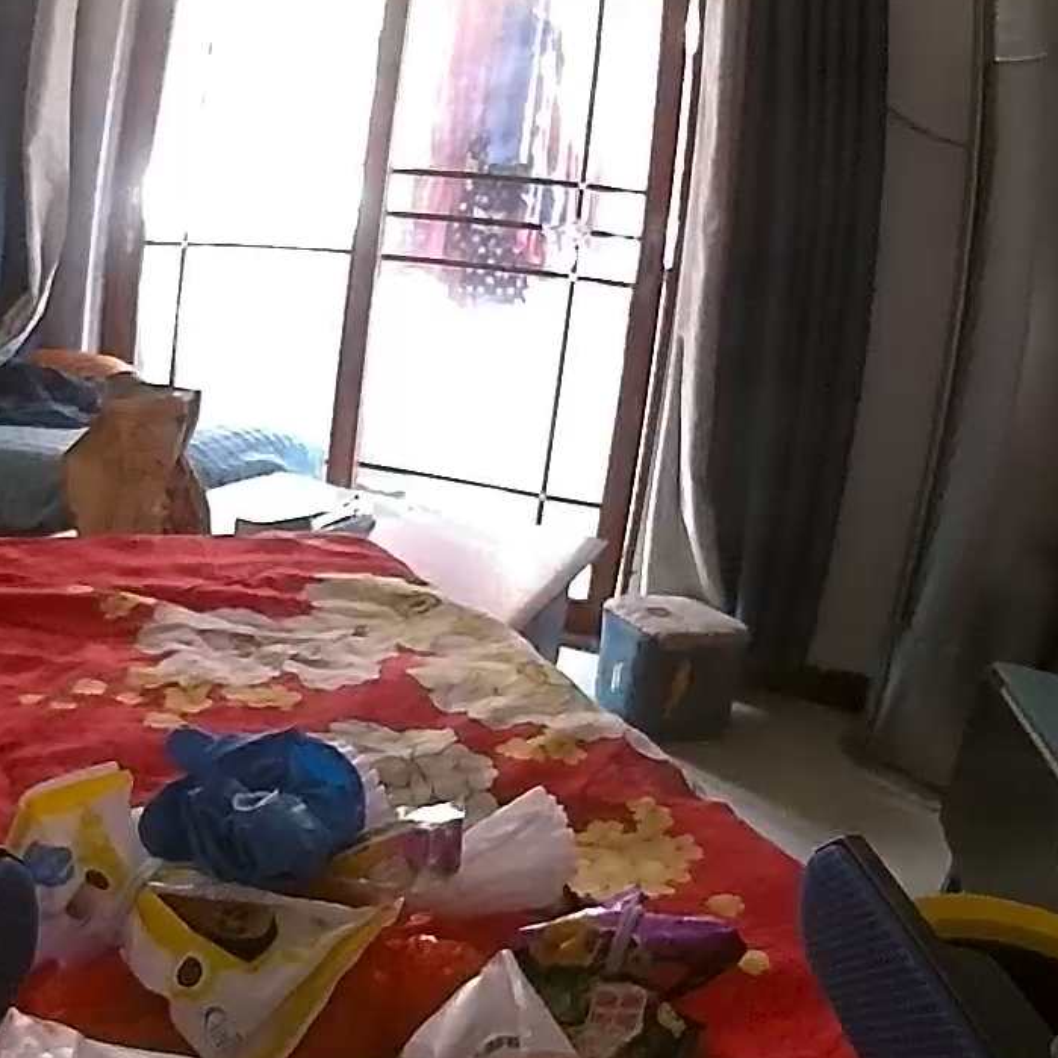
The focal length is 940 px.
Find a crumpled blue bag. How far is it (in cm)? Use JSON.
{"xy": [264, 802], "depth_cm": 28.1}
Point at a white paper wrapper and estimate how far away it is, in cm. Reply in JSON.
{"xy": [506, 848], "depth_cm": 30.5}
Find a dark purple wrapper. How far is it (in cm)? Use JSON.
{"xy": [627, 984], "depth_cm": 29.5}
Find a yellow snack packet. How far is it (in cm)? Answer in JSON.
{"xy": [241, 961], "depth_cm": 24.2}
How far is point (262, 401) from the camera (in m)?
2.764
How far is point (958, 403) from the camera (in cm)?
166.2
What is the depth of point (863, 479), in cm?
201.2
